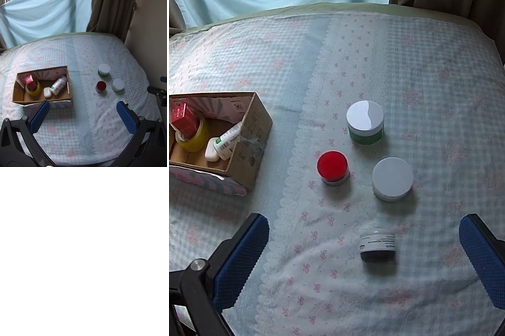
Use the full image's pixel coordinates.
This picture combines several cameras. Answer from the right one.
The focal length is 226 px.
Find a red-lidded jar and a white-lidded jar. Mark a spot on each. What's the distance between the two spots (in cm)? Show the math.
Red-lidded jar: pixel (332, 167), depth ≈ 38.0 cm
White-lidded jar: pixel (393, 179), depth ≈ 36.4 cm
Gap in the image plane ≈ 10.3 cm
Depth gap = 38.0 - 36.4 = 1.6 cm
Straight-line distance = √(gap in the image plane² + depth gap²) = √(10.3² + 1.6²) = 10.4 cm
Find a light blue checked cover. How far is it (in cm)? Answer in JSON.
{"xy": [436, 85], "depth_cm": 49.0}
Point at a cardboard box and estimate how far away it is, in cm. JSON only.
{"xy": [252, 136], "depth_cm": 38.7}
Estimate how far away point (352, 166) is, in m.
0.42
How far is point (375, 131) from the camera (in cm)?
40.3
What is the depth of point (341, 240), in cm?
36.0
